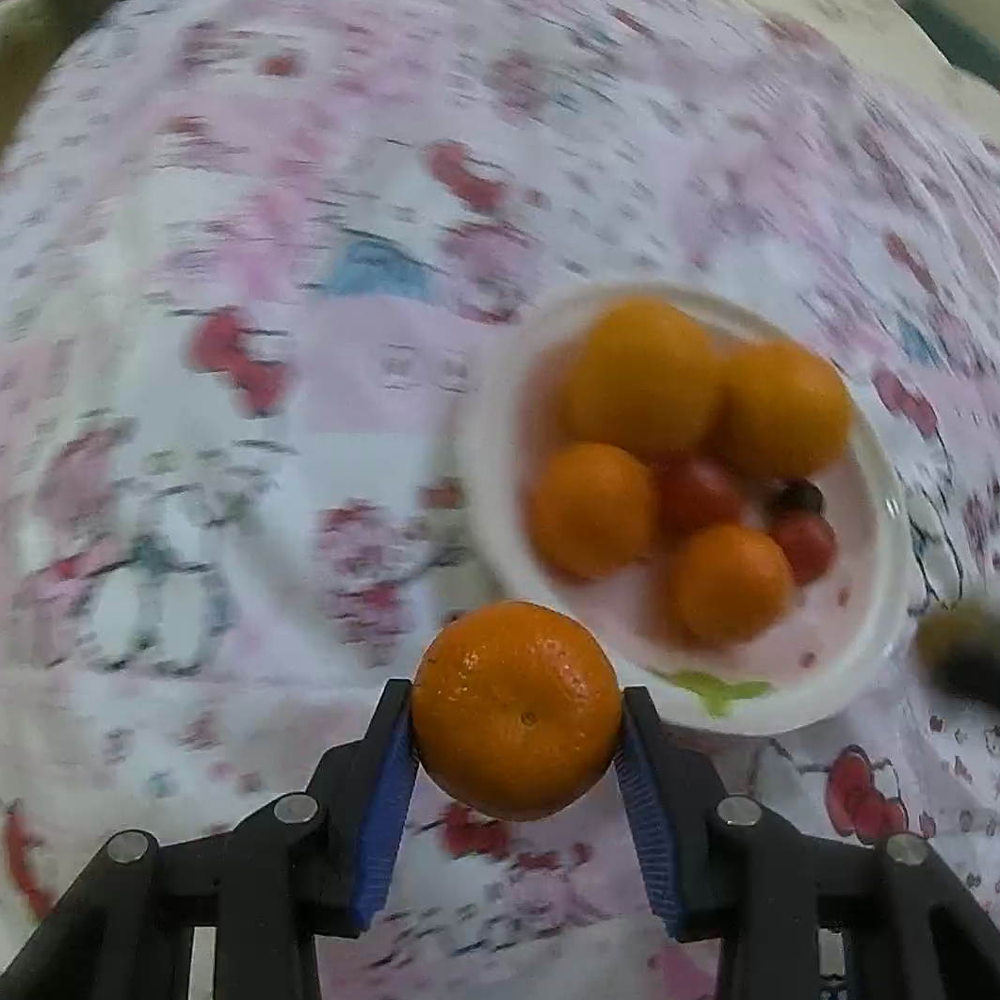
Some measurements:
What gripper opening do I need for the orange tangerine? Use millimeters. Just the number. 40
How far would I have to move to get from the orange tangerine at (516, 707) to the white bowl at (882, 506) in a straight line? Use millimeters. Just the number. 216
